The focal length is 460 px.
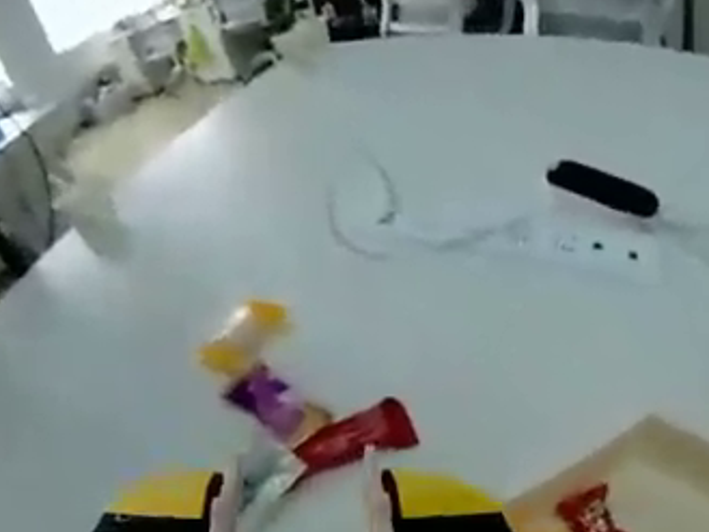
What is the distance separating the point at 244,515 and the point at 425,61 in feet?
2.502

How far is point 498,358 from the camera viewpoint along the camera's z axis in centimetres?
30.9

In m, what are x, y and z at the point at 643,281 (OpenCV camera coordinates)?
(0.236, 0.013, 0.321)

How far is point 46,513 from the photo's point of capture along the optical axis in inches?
10.73

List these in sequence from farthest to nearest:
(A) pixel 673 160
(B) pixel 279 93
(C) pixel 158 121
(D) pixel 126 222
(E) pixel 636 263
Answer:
(C) pixel 158 121, (B) pixel 279 93, (D) pixel 126 222, (A) pixel 673 160, (E) pixel 636 263

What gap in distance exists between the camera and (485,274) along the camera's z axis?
369mm

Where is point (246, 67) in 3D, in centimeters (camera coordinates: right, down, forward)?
(-88.6, -169.5, 357.3)

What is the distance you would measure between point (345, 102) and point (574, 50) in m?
0.429

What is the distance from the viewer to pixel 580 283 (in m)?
0.338

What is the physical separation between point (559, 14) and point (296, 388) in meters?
1.559

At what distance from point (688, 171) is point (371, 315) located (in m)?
0.385

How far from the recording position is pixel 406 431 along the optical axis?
0.279m

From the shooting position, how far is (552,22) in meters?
1.333

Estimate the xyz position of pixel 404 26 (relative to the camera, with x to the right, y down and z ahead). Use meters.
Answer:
(0.245, -1.061, 1.844)

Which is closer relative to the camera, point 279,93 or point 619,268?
point 619,268

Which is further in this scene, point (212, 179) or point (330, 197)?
point (212, 179)

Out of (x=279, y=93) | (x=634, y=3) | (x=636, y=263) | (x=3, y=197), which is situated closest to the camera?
(x=636, y=263)

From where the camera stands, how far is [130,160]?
2.861 m

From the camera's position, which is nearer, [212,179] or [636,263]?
[636,263]

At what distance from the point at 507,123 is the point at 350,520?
1.588ft

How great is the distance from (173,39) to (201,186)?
12.788ft

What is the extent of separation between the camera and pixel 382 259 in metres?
0.413

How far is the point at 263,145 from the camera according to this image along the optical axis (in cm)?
65.6
